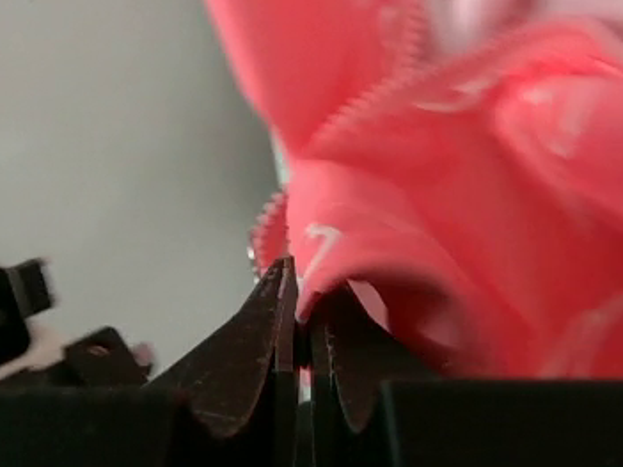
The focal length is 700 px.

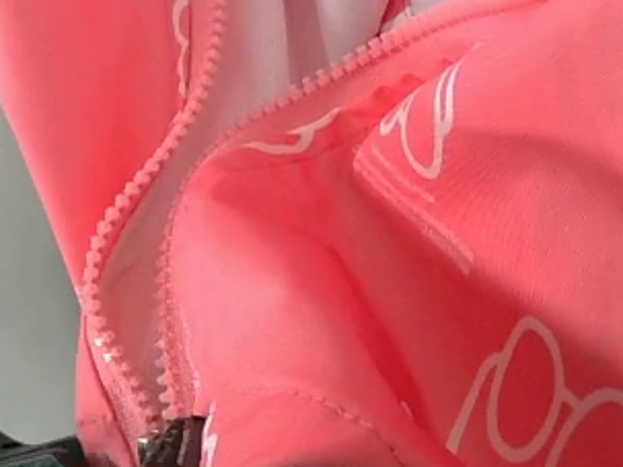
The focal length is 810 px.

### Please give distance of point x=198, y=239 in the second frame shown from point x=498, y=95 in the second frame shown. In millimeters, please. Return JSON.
{"result_mm": 62}

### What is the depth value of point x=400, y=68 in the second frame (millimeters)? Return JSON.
{"result_mm": 167}

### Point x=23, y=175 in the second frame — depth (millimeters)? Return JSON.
{"result_mm": 704}

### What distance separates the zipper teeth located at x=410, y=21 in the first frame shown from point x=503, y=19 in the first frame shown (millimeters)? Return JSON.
{"result_mm": 26}

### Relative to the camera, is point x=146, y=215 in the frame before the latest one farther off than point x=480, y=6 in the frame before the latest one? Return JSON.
{"result": true}

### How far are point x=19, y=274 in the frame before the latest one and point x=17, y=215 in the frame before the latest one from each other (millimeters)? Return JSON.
{"result_mm": 453}

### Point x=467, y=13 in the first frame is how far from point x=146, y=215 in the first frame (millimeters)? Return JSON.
{"result_mm": 624}

